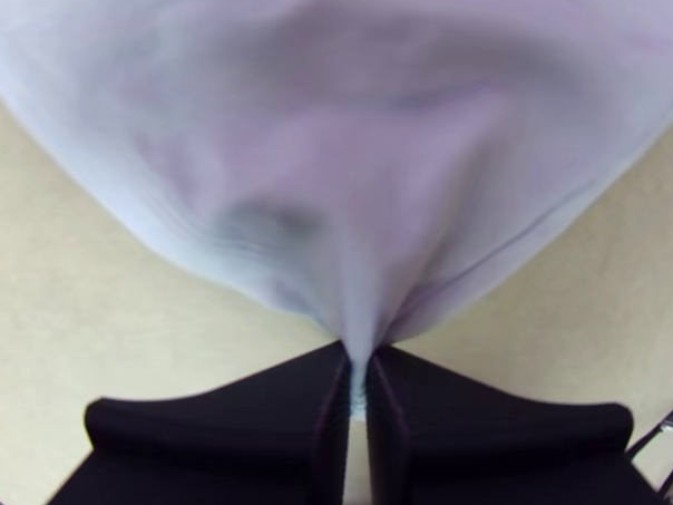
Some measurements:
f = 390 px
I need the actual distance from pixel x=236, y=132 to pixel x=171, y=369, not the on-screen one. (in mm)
Around 79 millimeters.
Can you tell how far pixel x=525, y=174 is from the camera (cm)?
10.2 centimeters from the camera.
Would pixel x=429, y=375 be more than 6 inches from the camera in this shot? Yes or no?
No.
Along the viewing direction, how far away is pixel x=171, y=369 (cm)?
11.6 centimeters or so.
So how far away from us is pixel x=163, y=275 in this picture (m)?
The depth is 0.103 meters.
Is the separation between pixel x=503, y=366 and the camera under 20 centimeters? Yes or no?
Yes.
